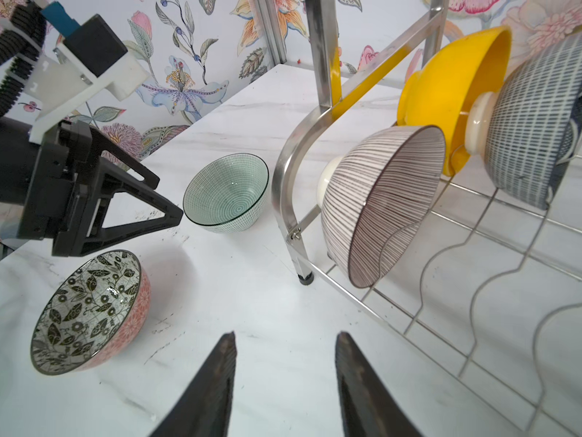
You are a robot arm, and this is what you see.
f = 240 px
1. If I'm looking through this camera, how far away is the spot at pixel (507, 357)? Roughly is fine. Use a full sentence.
Looking through the camera, the spot at pixel (507, 357) is about 20 centimetres away.
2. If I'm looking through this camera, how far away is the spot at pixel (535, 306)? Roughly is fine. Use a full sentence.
Looking through the camera, the spot at pixel (535, 306) is about 21 centimetres away.
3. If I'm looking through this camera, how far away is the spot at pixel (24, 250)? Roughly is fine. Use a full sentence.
Looking through the camera, the spot at pixel (24, 250) is about 42 centimetres away.
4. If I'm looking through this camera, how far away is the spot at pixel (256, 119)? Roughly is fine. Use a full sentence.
Looking through the camera, the spot at pixel (256, 119) is about 48 centimetres away.
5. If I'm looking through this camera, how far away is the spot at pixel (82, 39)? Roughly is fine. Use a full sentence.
Looking through the camera, the spot at pixel (82, 39) is about 15 centimetres away.
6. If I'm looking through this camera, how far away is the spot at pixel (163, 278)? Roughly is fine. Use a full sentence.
Looking through the camera, the spot at pixel (163, 278) is about 32 centimetres away.
